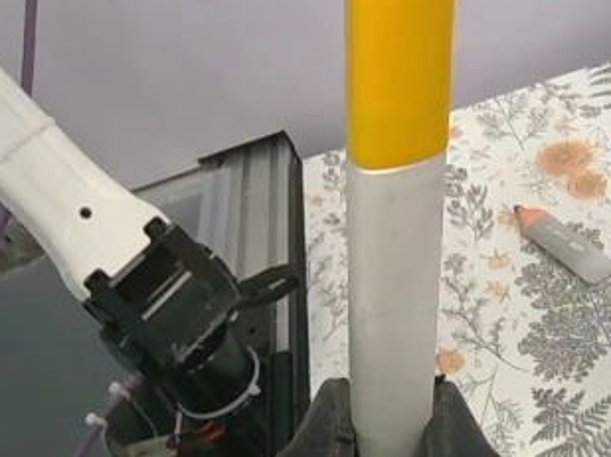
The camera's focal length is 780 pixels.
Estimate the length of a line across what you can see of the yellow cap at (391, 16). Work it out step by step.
True span ≈ 1.2 cm
Edge pixels: (347, 16), (453, 16)
Span in pixels = 453 − 347 = 106 px
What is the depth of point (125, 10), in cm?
67.1
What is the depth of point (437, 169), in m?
0.095
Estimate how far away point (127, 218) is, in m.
0.452
